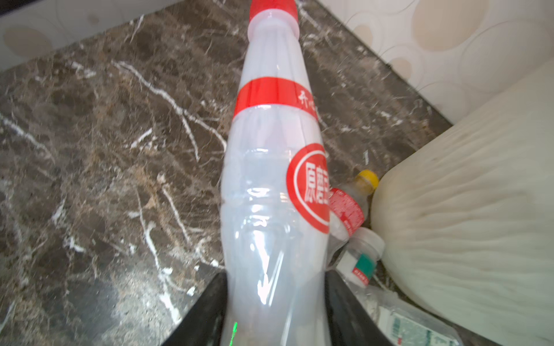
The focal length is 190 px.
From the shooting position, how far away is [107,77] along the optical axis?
327mm

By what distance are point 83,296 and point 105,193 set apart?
117mm

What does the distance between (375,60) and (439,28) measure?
0.350ft

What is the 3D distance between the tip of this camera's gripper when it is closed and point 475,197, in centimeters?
16.6

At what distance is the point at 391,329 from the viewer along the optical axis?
0.201 m

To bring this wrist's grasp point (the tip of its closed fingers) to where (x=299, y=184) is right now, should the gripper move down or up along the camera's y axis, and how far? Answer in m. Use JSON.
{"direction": "up", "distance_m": 0.045}

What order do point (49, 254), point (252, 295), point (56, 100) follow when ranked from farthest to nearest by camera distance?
point (56, 100), point (49, 254), point (252, 295)

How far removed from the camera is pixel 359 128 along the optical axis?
35.3 cm

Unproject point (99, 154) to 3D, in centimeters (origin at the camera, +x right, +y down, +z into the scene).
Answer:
(-26.0, -2.3, 28.4)

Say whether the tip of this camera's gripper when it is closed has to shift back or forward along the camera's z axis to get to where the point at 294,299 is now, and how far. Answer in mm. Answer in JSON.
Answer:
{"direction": "back", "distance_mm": 24}

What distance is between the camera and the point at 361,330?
60 millimetres

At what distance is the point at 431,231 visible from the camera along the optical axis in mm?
188

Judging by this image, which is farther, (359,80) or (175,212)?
(359,80)

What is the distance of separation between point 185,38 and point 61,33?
23.2 cm

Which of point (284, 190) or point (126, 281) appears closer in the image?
point (284, 190)

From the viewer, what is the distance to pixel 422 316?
0.214 metres

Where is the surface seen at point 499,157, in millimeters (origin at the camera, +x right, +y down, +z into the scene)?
(158, -9, 137)

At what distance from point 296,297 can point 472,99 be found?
502 mm

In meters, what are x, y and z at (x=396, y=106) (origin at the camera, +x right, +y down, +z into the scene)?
(0.235, -0.119, 0.380)

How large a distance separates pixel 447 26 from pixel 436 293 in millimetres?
408

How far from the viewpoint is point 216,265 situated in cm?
25.4

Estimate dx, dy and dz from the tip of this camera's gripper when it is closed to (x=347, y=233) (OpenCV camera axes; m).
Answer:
(0.087, 0.021, 0.142)

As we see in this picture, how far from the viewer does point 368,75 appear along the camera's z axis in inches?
15.66

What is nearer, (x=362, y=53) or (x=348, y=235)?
(x=348, y=235)

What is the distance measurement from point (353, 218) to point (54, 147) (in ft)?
1.401

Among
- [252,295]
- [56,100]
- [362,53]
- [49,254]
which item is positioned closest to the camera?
[252,295]

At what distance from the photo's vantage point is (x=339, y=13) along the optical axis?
0.467 metres
